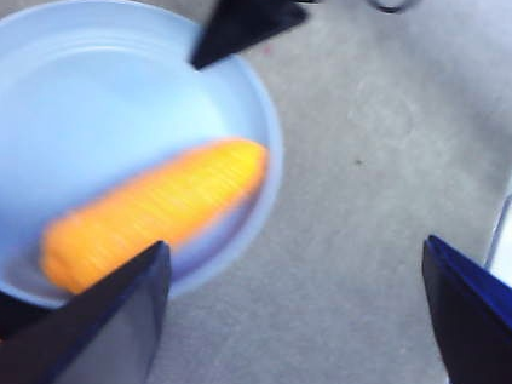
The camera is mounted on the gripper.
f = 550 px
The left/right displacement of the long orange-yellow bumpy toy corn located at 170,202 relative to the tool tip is 82 millimeters to the left.
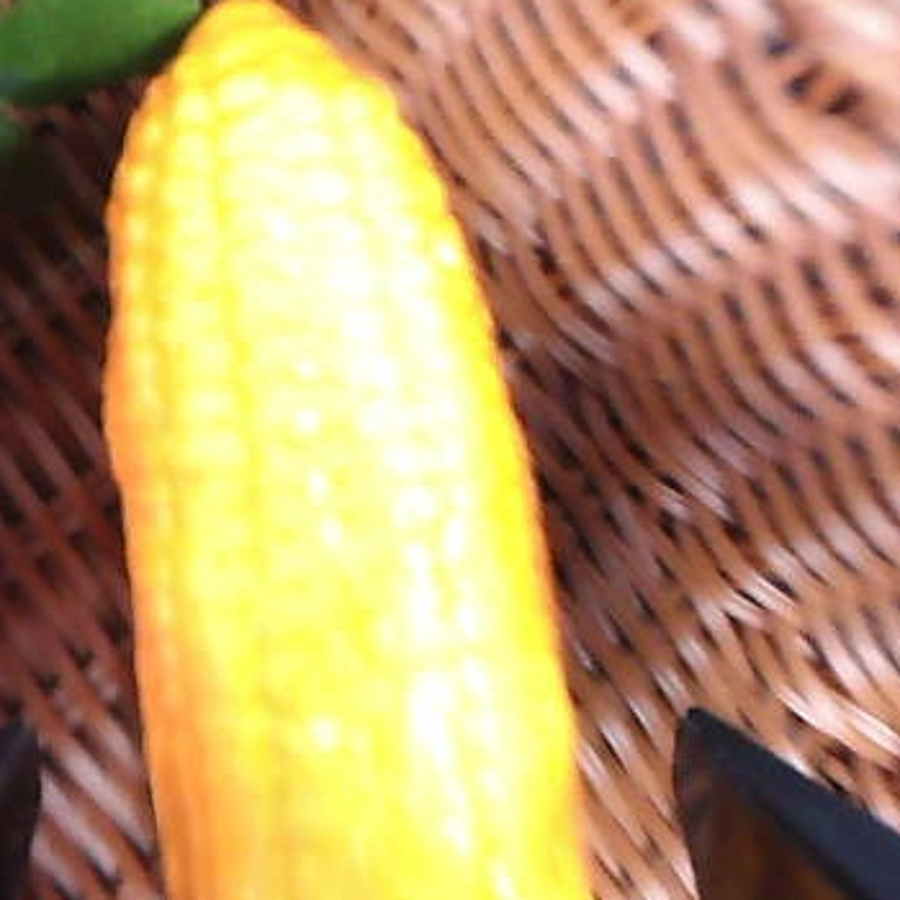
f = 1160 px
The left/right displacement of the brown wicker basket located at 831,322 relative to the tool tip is 52 millimeters to the right.
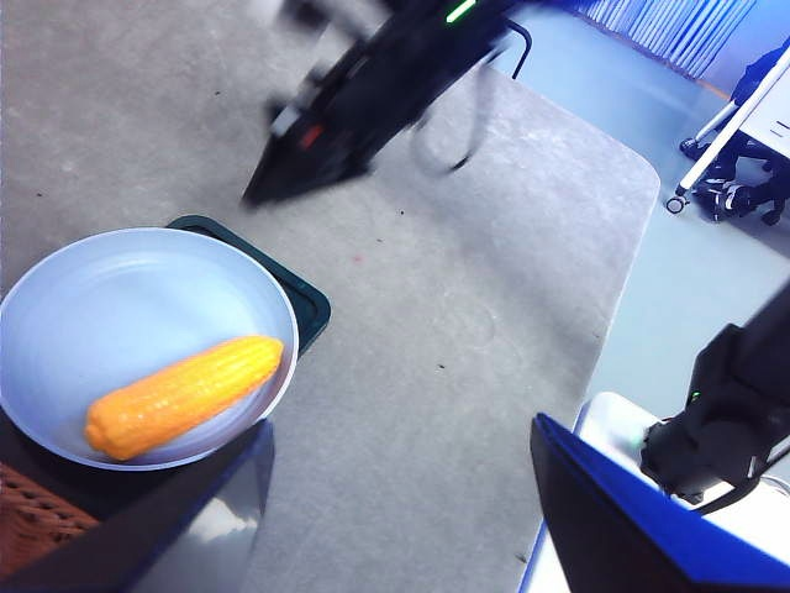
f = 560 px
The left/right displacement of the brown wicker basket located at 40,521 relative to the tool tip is 192 millimeters to the left.
